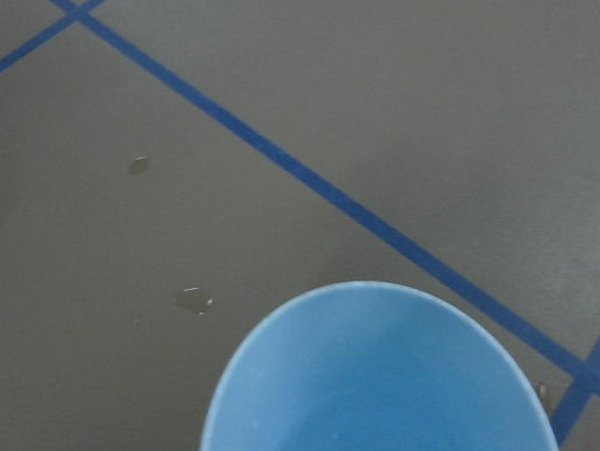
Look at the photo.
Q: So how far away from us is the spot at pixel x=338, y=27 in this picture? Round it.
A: Somewhere near 36 cm.
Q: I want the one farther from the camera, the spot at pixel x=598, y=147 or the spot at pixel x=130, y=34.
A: It would be the spot at pixel x=130, y=34.
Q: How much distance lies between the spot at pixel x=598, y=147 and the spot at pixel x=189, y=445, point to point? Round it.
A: Straight line: 27 cm.
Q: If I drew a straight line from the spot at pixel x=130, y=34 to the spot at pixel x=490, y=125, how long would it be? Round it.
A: I'd say 24 cm.
